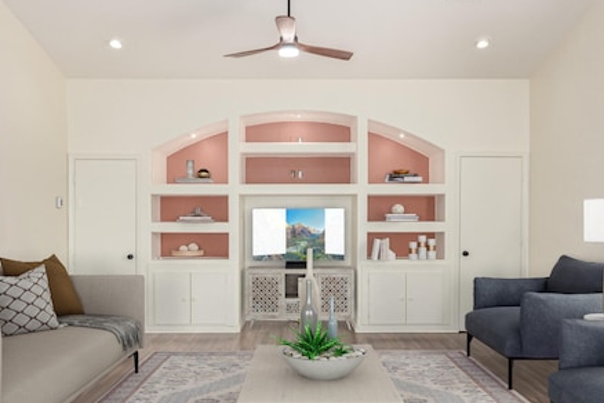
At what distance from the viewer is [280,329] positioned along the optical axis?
5.68 meters

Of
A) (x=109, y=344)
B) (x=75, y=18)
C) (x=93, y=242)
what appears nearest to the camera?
(x=109, y=344)

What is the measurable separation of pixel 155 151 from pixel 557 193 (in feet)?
13.1

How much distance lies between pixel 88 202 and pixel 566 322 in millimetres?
4547

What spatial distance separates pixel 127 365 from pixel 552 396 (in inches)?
123

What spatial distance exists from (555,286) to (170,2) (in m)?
3.85

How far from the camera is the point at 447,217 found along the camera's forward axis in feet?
18.4

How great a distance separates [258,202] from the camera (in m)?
6.25

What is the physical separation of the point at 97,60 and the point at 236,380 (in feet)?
11.0

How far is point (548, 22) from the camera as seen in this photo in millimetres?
4726

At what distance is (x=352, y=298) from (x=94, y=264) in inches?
108

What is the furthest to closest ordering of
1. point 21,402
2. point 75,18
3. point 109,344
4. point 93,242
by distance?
point 93,242
point 75,18
point 109,344
point 21,402

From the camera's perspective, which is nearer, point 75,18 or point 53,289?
point 53,289

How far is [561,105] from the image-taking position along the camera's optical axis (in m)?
4.99

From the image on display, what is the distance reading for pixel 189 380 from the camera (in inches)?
152

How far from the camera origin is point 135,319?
4106mm

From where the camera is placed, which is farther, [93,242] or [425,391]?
[93,242]

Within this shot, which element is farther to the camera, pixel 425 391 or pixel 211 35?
pixel 211 35

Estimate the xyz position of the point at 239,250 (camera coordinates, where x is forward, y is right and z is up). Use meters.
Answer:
(5.57, -0.65, -0.51)

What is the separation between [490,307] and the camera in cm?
449

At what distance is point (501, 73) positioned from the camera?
555cm

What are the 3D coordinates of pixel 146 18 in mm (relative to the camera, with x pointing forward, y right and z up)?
(4622, -1310, 1538)

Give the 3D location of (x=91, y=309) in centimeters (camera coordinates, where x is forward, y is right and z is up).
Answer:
(409, -160, -83)
